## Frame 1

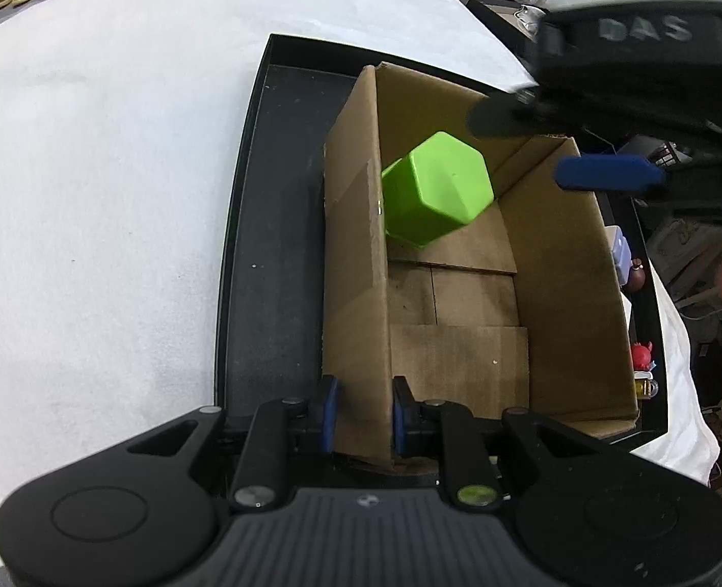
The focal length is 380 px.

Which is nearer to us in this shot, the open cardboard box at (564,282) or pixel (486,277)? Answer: The open cardboard box at (564,282)
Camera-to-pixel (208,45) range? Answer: Approximately 275 millimetres
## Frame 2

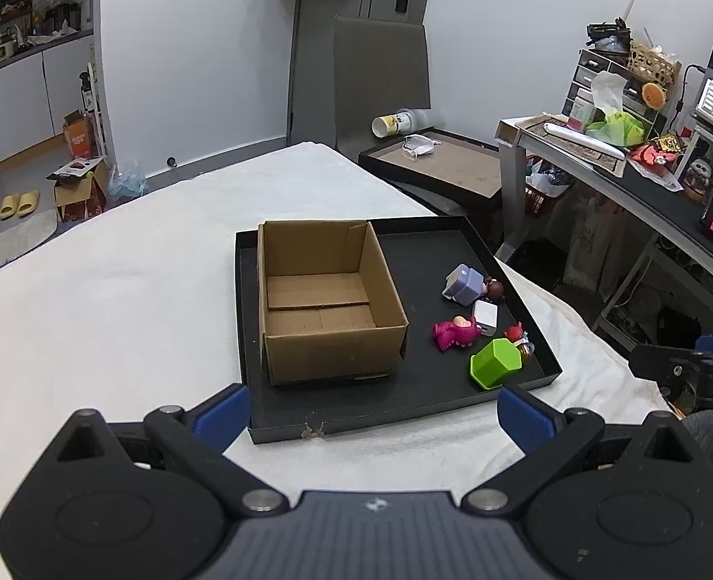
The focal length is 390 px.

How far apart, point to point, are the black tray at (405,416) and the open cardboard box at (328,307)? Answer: Approximately 182 millimetres
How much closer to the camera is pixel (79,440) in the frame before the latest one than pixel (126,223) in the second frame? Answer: 480 millimetres
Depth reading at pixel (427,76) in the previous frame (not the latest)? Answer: Approximately 181 millimetres
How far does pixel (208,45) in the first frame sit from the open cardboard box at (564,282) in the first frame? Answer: Approximately 355 millimetres
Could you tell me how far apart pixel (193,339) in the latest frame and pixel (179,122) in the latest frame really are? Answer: Approximately 1395 millimetres
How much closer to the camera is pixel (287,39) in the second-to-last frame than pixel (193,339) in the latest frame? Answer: 210 millimetres
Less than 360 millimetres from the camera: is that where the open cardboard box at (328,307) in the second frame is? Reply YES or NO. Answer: NO
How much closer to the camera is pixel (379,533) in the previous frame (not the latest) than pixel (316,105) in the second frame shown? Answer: 1587 millimetres
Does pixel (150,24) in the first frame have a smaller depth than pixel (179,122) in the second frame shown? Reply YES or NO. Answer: YES
